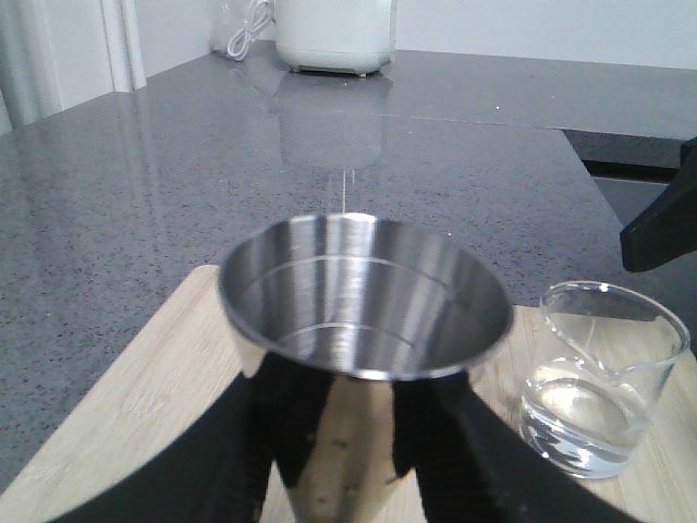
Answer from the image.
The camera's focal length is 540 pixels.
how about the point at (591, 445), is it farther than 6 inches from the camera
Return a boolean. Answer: True
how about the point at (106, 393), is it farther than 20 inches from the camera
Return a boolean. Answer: False
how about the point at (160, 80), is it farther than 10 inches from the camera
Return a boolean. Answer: True
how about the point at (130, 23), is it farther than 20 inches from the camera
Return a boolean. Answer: True
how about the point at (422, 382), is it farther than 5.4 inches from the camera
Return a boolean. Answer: False
